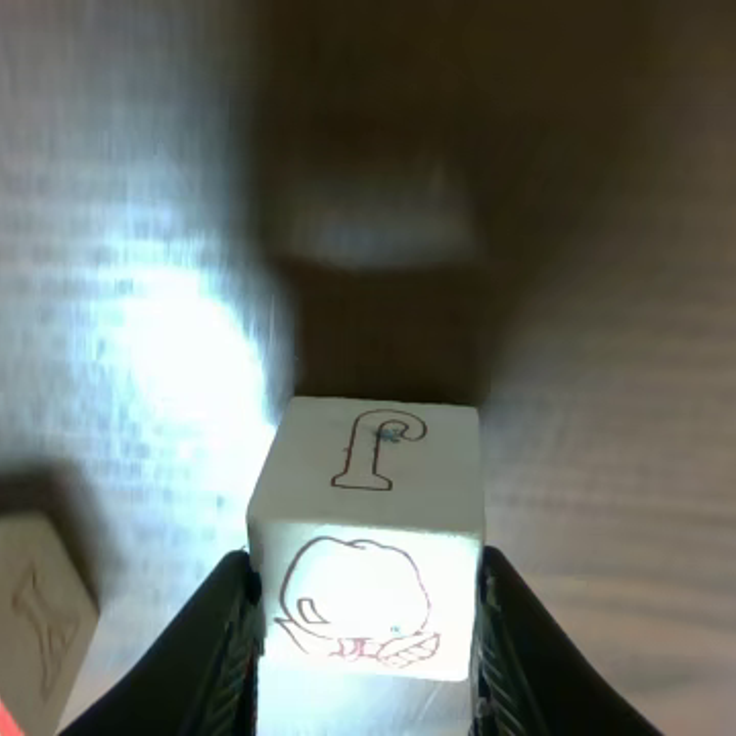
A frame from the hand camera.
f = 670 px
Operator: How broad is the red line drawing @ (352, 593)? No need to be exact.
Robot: I'd estimate 19 mm.
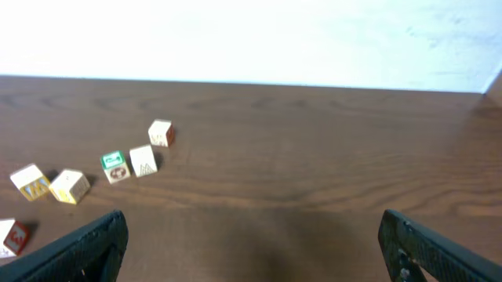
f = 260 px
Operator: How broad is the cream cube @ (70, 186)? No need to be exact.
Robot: I'd estimate 40 mm.
